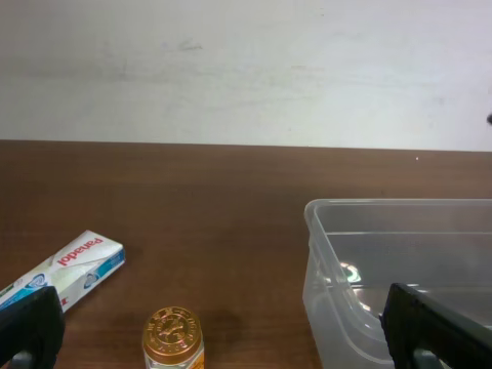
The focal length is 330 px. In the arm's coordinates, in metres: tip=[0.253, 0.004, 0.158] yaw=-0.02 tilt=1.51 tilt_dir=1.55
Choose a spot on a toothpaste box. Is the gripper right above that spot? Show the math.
Toothpaste box: pixel (87, 260)
Spot straight below the gripper: below the picture
Gap right in the picture: about -0.124 m
Gap up in the picture: about 0.170 m
Picture right, in the arm's axes = (cos(yaw), sin(yaw)) = (cos(-0.02), sin(-0.02)) = (1.000, -0.020)
Picture up, in the arm's axes = (-sin(yaw), cos(yaw)) = (0.020, 1.000)
Move = gap right * picture right + gap up * picture up = -0.124 * (1.000, -0.020) + 0.170 * (0.020, 1.000) = (-0.121, 0.172) m
Target = tip + move = (0.253, 0.004) + (-0.121, 0.172) = (0.132, 0.176) m
Length of the move = sqrt((-0.121)^2 + 0.172^2) = 0.210 m
Lined up (within 0.02 m)? 0.210 >= 0.02, so no
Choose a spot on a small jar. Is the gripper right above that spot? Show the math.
Small jar: pixel (174, 349)
Spot straight below the gripper: below the picture
Gap right in the picture: about -0.027 m
Gap up in the picture: about 0.068 m
Picture right, in the arm's axes = (cos(yaw), sin(yaw)) = (cos(-0.02), sin(-0.02)) = (1.000, -0.020)
Picture up, in the arm's axes = (-sin(yaw), cos(yaw)) = (0.020, 1.000)
Move = gap right * picture right + gap up * picture up = -0.027 * (1.000, -0.020) + 0.068 * (0.020, 1.000) = (-0.026, 0.069) m
Target = tip + move = (0.253, 0.004) + (-0.026, 0.069) = (0.227, 0.073) m
Length of the move = sqrt((-0.026)^2 + 0.069^2) = 0.074 m
Lined up (within 0.02 m)? 0.074 >= 0.02, so no
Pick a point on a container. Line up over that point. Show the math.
Container: pixel (454, 247)
Spot straight below the gripper: below the picture
Gap right in the picture: about 0.221 m
Gap up in the picture: about 0.177 m
Picture right, in the arm's axes = (cos(yaw), sin(yaw)) = (cos(-0.02), sin(-0.02)) = (1.000, -0.020)
Picture up, in the arm's axes = (-sin(yaw), cos(yaw)) = (0.020, 1.000)
Move = gap right * picture right + gap up * picture up = 0.221 * (1.000, -0.020) + 0.177 * (0.020, 1.000) = (0.225, 0.173) m
Target = tip + move = (0.253, 0.004) + (0.225, 0.173) = (0.478, 0.177) m
Length of the move = sqrt(0.225^2 + 0.173^2) = 0.284 m
Lined up already (within 0.02 m)? 0.284 >= 0.02, so no
